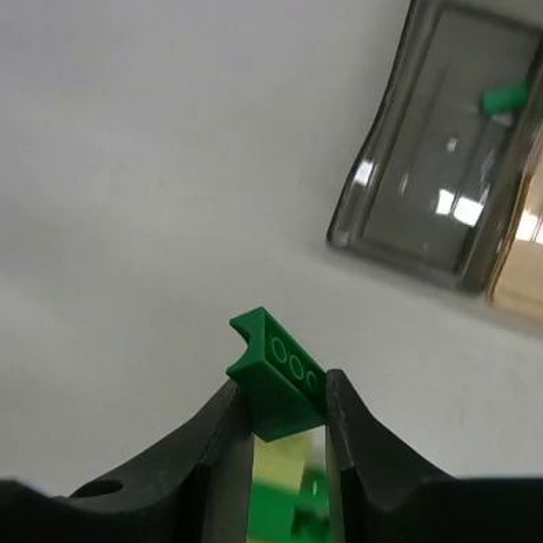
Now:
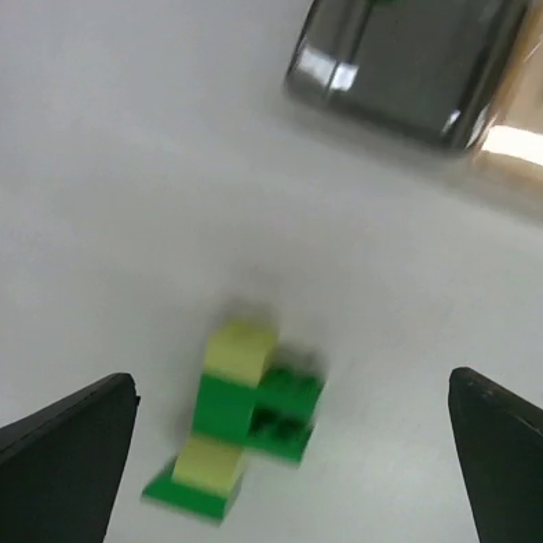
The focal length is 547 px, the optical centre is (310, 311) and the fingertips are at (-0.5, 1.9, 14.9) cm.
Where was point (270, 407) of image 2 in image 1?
[305, 508]
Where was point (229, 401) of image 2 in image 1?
[273, 506]
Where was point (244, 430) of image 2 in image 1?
[287, 532]
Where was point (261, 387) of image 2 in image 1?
[301, 493]
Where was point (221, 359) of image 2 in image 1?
[266, 467]
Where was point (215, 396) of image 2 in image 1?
[262, 502]
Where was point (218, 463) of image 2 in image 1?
out of view
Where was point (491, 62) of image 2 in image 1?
[489, 207]
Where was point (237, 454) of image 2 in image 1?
out of view
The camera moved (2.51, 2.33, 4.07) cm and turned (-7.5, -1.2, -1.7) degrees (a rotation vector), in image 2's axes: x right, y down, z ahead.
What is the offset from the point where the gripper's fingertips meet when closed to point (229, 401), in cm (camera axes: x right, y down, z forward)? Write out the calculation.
Match in image 1: (273, 506)
Lens distortion: small
Without the rotation = (273, 506) rotated by (7.5, 1.2, 1.7) degrees = (281, 427)
Parallax in x = 281 - 229 = 52 px
Pixels from centre = 281 - 310 = -29 px
Depth = (focal length · move right - pixels from centre · move ahead) / parallax = (547 · 2.51 - (-29) · 4.07) / 52 = (1372.97 - (-118.03)) / 52 = 1491 / 52 = 28.7 cm
Right of the camera = (x - centre x) · depth / focal length = (229 - 310) · 28.7 / 547 = -4.2 cm
Down from the camera = (y - centre y) · depth / focal length = (401 - 311) · 28.7 / 547 = 4.7 cm
Offset = (right, down, depth) - fingertips = (-4.2, 4.7, 28.7) - (-0.5, 1.9, 14.9) = (-3.7, 2.8, 13.8) cm
Would closing now pinch that exact spot? no
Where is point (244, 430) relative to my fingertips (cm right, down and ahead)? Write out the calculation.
Match in image 1: (287, 532)
Lens distortion: small
Without the rotation = (287, 532) rotated by (7.5, 1.2, 1.7) degrees = (294, 452)
Parallax in x = 294 - 244 = 50 px
Pixels from centre = 294 - 310 = -16 px
Depth = (focal length · move right - pixels from centre · move ahead) / parallax = (547 · 2.51 - (-16) · 4.07) / 50 = (1372.97 - (-65.12)) / 50 = 1438.09 / 50 = 28.8 cm
Right of the camera = (x - centre x) · depth / focal length = (244 - 310) · 28.8 / 547 = -3.5 cm
Down from the camera = (y - centre y) · depth / focal length = (430 - 311) · 28.8 / 547 = 6.3 cm
Offset = (right, down, depth) - fingertips = (-3.5, 6.3, 28.8) - (-0.5, 1.9, 14.9) = (-3.0, 4.4, 13.9) cm
Would closing now pinch that exact spot? no
